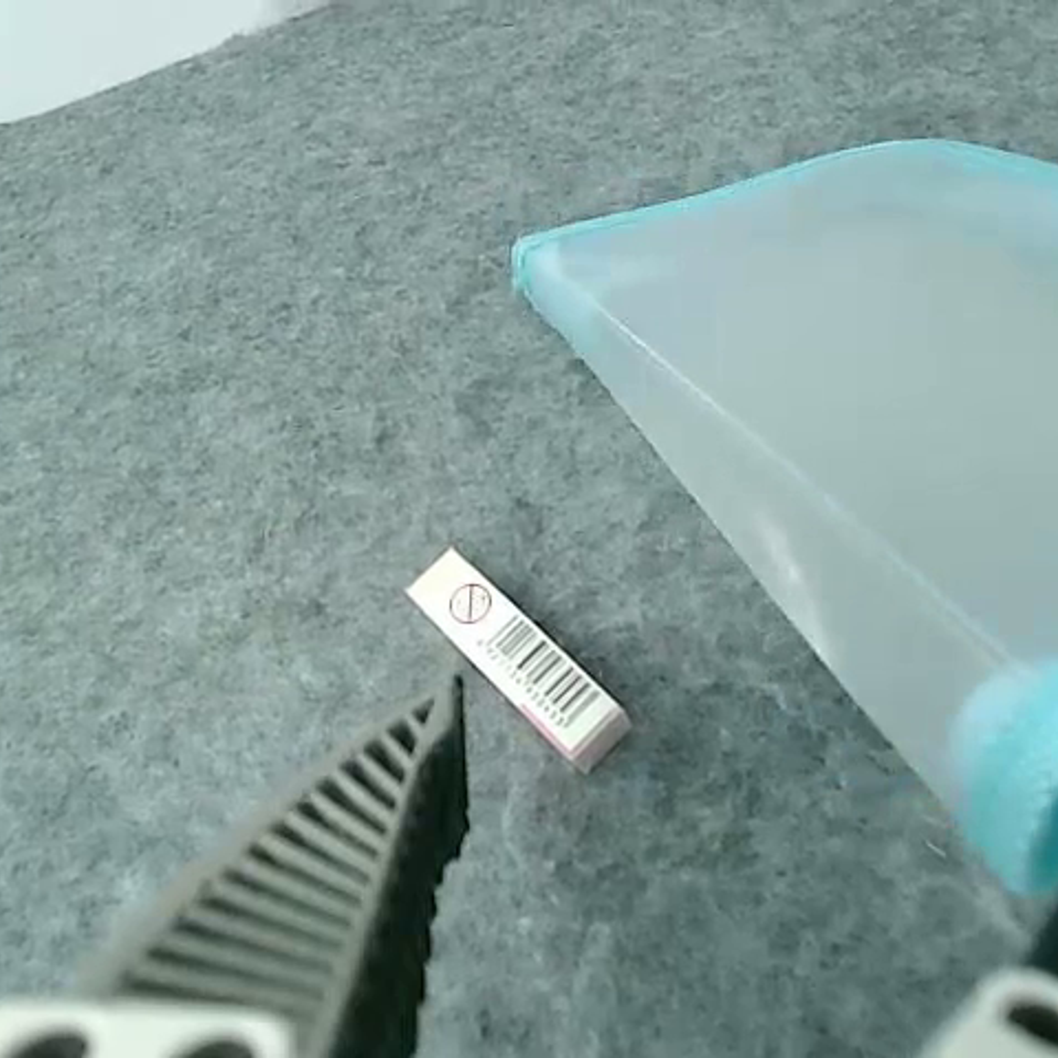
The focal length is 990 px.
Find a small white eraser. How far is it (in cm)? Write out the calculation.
Pixel: (523, 660)
Opposite edges: (494, 684), (545, 632)
Size in the image = sqrt((545 - 494)**2 + (684 - 632)**2) = 73 px
Physical size ~ 1.7 cm
Depth = focal length * physical size / size in the image = 990 * 1.7 / 73 = 23.1 cm
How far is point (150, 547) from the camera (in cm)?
28.5
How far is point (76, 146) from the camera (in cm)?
38.6
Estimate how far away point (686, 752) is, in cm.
22.7
